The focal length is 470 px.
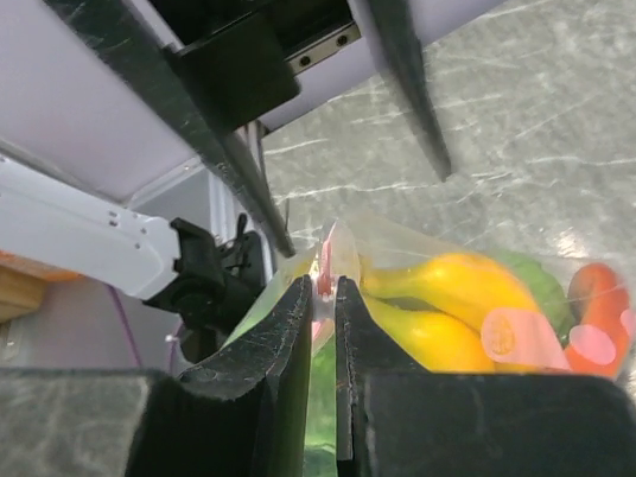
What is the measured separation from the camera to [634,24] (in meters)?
0.454

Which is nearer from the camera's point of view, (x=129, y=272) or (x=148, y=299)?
(x=129, y=272)

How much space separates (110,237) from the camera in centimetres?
38.5

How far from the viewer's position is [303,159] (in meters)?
0.623

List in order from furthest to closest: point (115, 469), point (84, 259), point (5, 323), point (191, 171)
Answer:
point (5, 323) → point (191, 171) → point (84, 259) → point (115, 469)

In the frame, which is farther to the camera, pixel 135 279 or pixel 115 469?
pixel 135 279

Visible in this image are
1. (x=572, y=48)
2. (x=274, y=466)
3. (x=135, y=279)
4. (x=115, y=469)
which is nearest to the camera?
(x=115, y=469)

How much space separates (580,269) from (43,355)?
76.1cm

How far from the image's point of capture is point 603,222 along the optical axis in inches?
15.58

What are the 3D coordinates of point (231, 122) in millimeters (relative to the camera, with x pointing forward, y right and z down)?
(225, -41, -56)

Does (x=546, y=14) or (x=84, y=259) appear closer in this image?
(x=84, y=259)

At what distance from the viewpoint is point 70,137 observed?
67.8 centimetres

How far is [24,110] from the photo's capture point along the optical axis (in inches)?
24.75

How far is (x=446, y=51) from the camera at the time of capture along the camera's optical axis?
1.873 ft

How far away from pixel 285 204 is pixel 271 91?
1.272 ft

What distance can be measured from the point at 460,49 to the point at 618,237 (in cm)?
30.3

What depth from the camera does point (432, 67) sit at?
0.573 m

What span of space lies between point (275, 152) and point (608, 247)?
432mm

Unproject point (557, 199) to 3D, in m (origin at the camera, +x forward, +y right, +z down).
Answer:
(0.425, 0.225, -0.036)

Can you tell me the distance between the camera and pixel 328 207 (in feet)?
1.865

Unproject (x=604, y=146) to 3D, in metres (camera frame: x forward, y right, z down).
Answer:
(0.421, 0.269, -0.086)

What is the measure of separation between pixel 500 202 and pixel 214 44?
0.347 m

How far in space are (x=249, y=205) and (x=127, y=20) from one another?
0.077 metres
